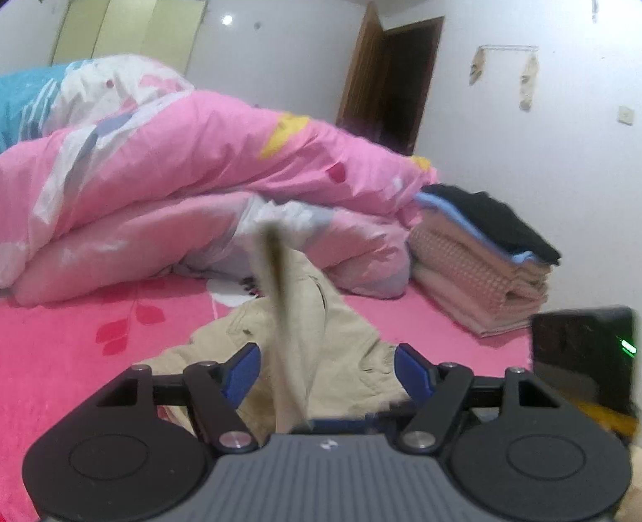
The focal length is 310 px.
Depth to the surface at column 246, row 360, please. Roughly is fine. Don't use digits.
Twelve centimetres
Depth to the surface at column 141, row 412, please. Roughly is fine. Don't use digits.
Six centimetres
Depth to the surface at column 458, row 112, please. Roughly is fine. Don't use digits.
One hundred fifty-nine centimetres
